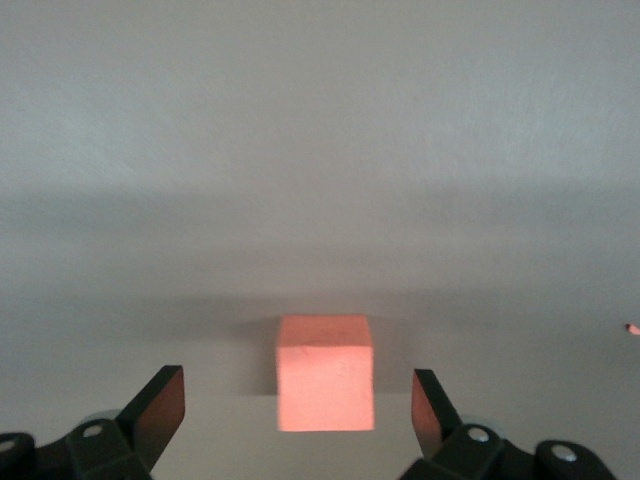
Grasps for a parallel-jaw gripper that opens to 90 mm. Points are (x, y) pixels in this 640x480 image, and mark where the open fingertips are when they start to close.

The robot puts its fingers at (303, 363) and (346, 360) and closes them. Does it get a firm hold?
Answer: No

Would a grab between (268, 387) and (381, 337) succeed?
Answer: Yes

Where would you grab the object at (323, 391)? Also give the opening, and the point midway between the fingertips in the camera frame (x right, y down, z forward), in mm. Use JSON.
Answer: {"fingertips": [[267, 367], [383, 366]], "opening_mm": 80, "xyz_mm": [2, 85, 269]}

